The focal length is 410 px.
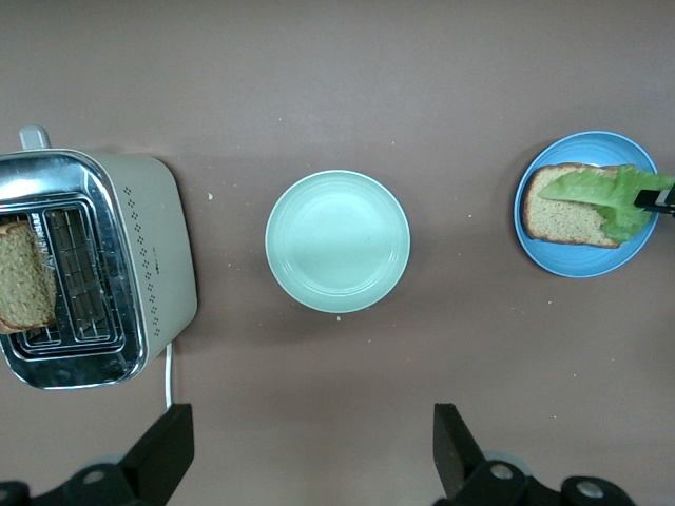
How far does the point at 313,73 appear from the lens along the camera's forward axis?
54.1cm

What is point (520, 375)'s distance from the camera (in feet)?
2.066

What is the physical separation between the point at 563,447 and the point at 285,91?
695mm

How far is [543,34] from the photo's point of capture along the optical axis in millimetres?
529

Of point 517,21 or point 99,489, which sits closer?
point 99,489

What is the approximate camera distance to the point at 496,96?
546 millimetres

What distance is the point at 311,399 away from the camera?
64.0cm

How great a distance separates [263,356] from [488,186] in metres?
0.416

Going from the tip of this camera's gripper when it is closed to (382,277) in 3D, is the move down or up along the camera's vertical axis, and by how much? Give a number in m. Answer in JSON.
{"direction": "up", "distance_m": 0.033}

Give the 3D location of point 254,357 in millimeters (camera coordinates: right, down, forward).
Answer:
(-132, 154, 626)

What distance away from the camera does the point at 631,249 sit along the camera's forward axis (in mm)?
568

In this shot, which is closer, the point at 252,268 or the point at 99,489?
the point at 99,489

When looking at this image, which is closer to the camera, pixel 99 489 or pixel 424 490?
pixel 99 489

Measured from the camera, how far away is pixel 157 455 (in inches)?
4.78

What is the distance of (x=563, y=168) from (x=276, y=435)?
0.584 meters

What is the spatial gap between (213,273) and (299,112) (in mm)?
260

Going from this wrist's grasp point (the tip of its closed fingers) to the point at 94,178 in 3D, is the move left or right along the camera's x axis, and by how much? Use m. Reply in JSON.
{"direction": "left", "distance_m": 0.228}

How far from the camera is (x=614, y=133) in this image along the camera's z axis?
55.5 centimetres

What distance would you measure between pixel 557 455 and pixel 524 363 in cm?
17.8

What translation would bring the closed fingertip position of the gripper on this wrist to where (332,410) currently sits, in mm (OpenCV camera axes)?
(-3, 180, 480)

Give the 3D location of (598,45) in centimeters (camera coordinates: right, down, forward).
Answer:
(33.8, -27.8, 53.2)

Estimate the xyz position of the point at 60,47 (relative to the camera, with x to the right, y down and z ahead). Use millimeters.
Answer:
(-370, -277, 536)

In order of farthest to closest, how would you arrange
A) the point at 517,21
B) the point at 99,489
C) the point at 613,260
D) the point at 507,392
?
the point at 507,392 > the point at 613,260 > the point at 517,21 > the point at 99,489

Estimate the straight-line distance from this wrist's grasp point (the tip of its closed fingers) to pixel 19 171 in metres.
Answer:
0.401

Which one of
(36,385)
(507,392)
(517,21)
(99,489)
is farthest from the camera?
(507,392)

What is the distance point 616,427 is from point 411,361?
35.1 cm

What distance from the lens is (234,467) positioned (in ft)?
2.190
